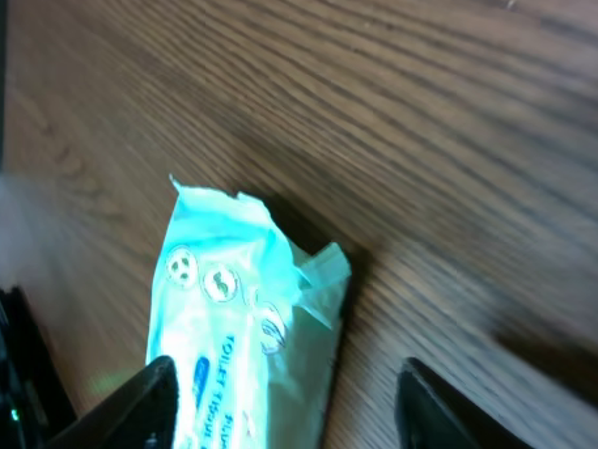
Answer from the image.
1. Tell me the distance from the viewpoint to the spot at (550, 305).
Its depth is about 0.097 m.
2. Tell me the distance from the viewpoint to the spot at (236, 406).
Its depth is about 0.134 m.
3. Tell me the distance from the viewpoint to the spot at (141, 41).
Its depth is about 0.208 m.
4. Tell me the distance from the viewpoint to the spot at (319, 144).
Its depth is about 0.138 m.
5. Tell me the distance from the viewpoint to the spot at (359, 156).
Its depth is about 0.128 m.
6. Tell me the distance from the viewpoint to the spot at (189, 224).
Its depth is about 0.144 m.
